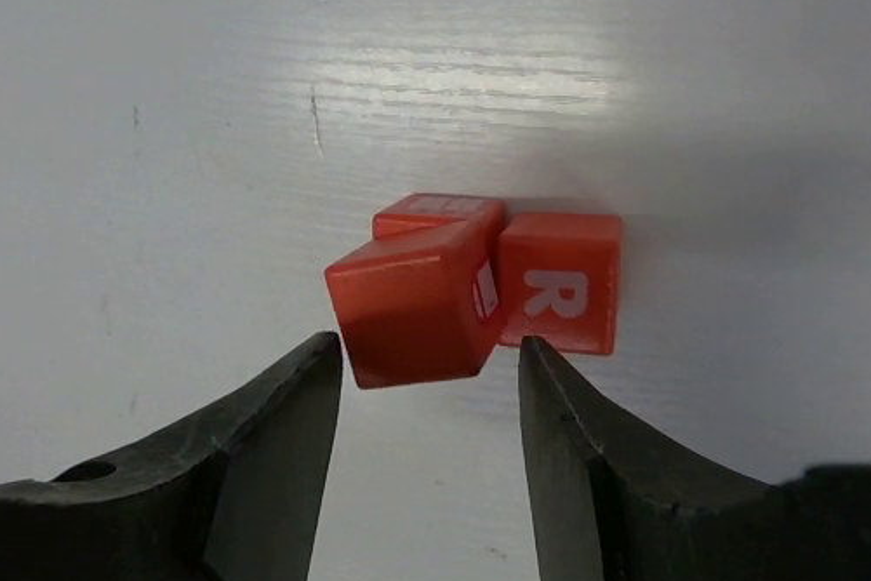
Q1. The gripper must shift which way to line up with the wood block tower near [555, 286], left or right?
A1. Pretty sure it's right.

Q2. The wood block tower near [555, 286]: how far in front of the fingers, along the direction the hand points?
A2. Roughly 2 centimeters ahead of the tips.

